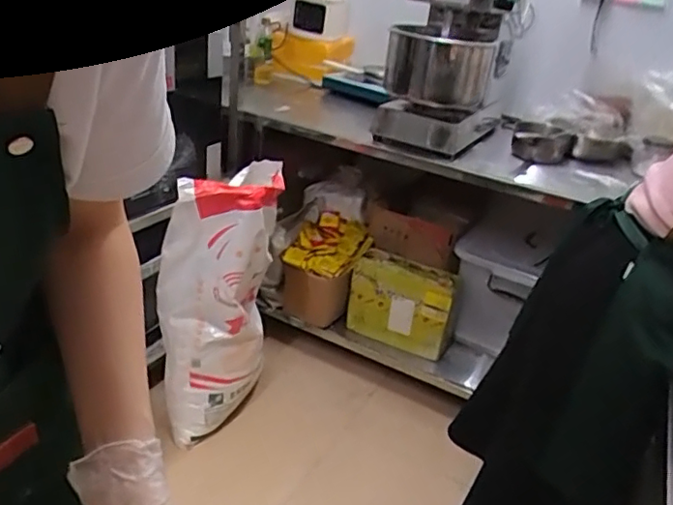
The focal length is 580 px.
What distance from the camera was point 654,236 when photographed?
0.809 metres

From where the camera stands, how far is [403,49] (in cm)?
149.1

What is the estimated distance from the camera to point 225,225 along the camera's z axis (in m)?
1.385

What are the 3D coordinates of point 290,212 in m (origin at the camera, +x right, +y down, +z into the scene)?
(-0.161, -0.141, 2.032)

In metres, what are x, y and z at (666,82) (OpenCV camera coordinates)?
(0.920, -0.473, 1.613)

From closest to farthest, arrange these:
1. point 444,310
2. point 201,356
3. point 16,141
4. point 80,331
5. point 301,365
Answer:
1. point 16,141
2. point 80,331
3. point 201,356
4. point 444,310
5. point 301,365

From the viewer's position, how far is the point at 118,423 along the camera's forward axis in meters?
0.445

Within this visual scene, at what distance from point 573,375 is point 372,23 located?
5.034 ft

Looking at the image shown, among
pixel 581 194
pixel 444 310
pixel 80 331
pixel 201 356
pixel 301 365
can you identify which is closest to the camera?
pixel 80 331

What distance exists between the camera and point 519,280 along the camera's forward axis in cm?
172.6

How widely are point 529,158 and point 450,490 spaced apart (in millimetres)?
915

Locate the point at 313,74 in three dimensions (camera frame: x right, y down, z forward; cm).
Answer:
(-8.0, -62.2, 203.0)

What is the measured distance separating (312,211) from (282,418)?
2.307 ft

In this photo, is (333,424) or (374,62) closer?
(333,424)

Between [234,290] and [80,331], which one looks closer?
[80,331]

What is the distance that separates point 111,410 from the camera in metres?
0.448

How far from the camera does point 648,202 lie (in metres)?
0.825

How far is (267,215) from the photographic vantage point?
56.85 inches

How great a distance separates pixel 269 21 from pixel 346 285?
3.109ft

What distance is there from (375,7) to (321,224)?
0.778 metres

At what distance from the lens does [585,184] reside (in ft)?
4.689

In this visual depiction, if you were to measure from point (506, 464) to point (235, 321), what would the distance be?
72.0 cm
